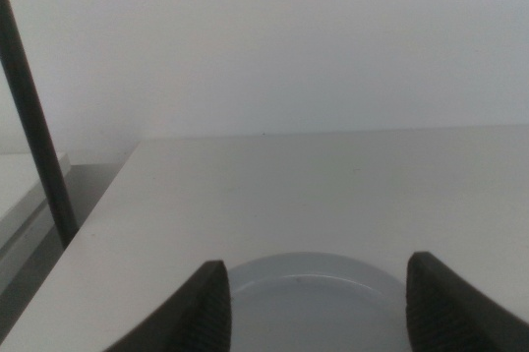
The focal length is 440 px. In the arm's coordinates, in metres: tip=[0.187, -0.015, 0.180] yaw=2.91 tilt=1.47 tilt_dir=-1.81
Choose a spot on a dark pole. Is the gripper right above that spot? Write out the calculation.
Dark pole: pixel (36, 126)
Where the gripper would land: below the image
Error right in the image ≈ -0.242 m
Error up in the image ≈ 0.284 m
Image right, in the arm's axes = (cos(yaw), sin(yaw)) = (cos(2.91), sin(2.91)) = (-0.973, 0.230)
Image up, in the arm's axes = (-sin(yaw), cos(yaw)) = (-0.230, -0.973)
Move = error right * image right + error up * image up = -0.242 * (-0.973, 0.230) + 0.284 * (-0.230, -0.973) = (0.170, -0.332) m
Target = tip + move = (0.187, -0.015) + (0.170, -0.332) = (0.357, -0.347) m
Distance to move = sqrt(0.170^2 + (-0.332)^2) = 0.373 m
Lined up (within 0.02 m)? 0.373 >= 0.02, so no
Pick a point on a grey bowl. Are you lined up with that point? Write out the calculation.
Grey bowl: pixel (307, 292)
Where the gripper would land: below the image
Error right in the image ≈ 0.000 m
Error up in the image ≈ 0.184 m
Image right, in the arm's axes = (cos(yaw), sin(yaw)) = (cos(2.91), sin(2.91)) = (-0.973, 0.230)
Image up, in the arm's axes = (-sin(yaw), cos(yaw)) = (-0.230, -0.973)
Move = error right * image right + error up * image up = 0.000 * (-0.973, 0.230) + 0.184 * (-0.230, -0.973) = (-0.042, -0.179) m
Target = tip + move = (0.187, -0.015) + (-0.042, -0.179) = (0.145, -0.194) m
Distance to move = sqrt((-0.042)^2 + (-0.179)^2) = 0.184 m
Lined up (within 0.02 m)? 0.184 >= 0.02, so no
